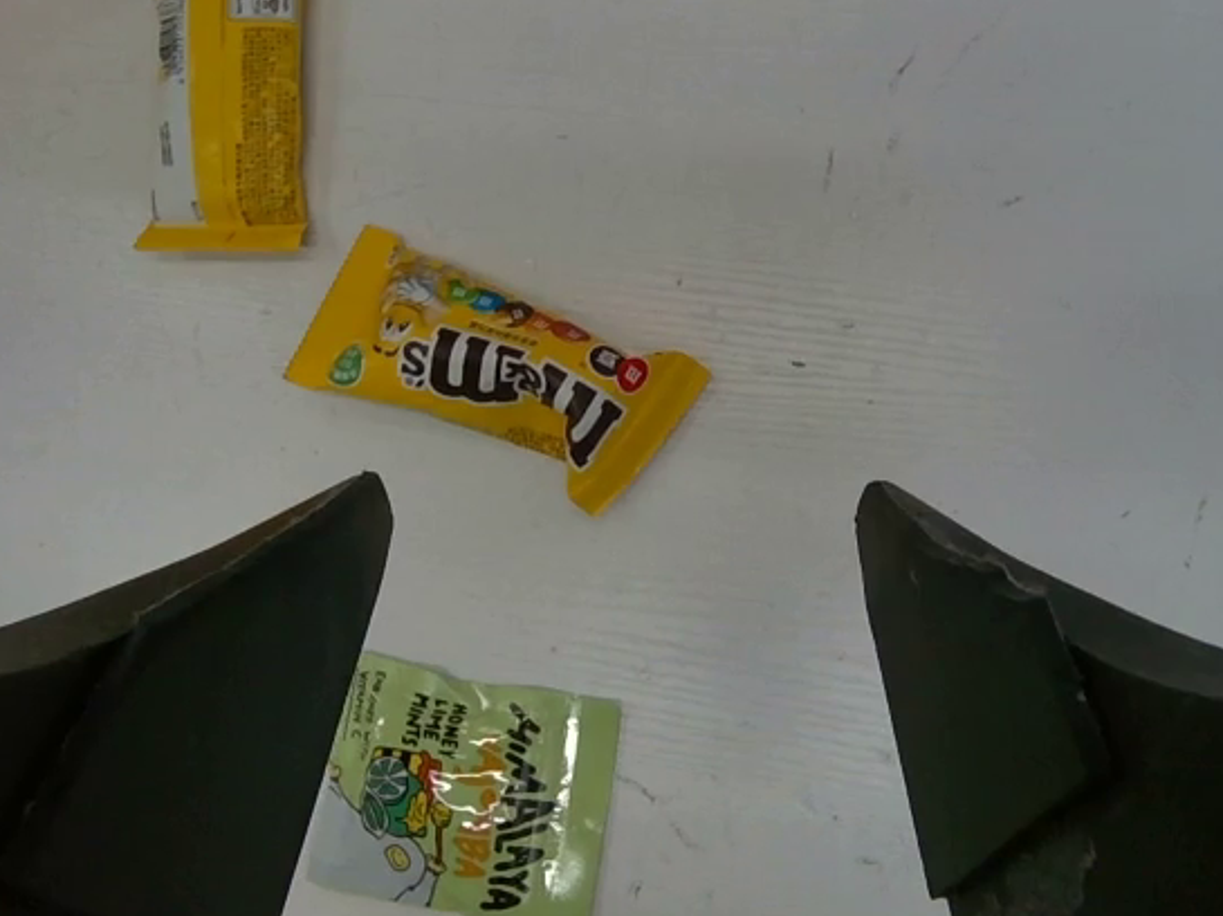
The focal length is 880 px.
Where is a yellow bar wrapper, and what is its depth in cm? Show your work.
Location: (225, 68)
Opposite edges: (159, 66), (305, 69)
Apparent span = sqrt((305 - 159)**2 + (69 - 66)**2) = 146 px
True span ~ 5.4 cm
Distance from the camera = focal length * true span / apparent span = 880 * 5.4 / 146 = 32.5 cm
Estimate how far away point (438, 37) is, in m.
0.33
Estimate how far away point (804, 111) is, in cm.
31.0
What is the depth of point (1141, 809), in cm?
6.4
